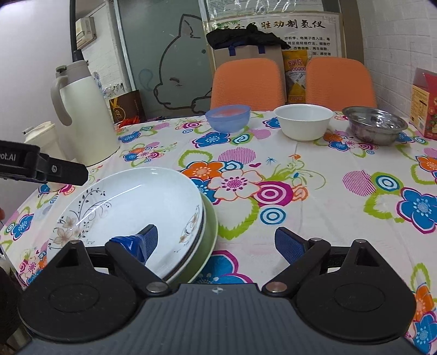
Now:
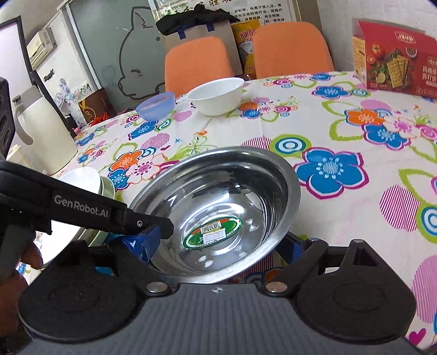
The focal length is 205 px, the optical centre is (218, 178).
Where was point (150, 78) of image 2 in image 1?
[189, 90]
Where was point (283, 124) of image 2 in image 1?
[373, 162]
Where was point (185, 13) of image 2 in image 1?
[237, 31]
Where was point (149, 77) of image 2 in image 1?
[188, 89]
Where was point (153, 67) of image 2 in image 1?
[194, 79]
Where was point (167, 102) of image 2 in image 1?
[243, 116]
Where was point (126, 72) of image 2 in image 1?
[164, 79]
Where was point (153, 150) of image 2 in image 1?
[239, 165]
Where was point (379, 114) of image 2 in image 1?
out of view
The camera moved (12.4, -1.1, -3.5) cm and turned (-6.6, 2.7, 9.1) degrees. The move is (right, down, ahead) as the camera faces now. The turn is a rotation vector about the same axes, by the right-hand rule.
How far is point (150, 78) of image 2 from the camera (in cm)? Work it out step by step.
Same point in image 1: (189, 90)
Lens distortion: too large to triangulate
Estimated depth ≈ 145.3 cm
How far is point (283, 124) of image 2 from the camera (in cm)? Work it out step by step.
Same point in image 1: (373, 162)
Lens distortion: too large to triangulate
Estimated depth ≈ 29.0 cm
